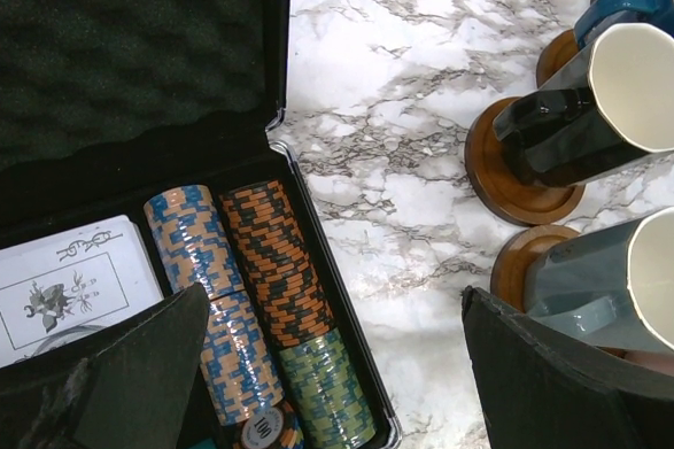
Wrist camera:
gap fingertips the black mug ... 0.227 m
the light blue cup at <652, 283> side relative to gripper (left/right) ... right
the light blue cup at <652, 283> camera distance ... 0.275 m
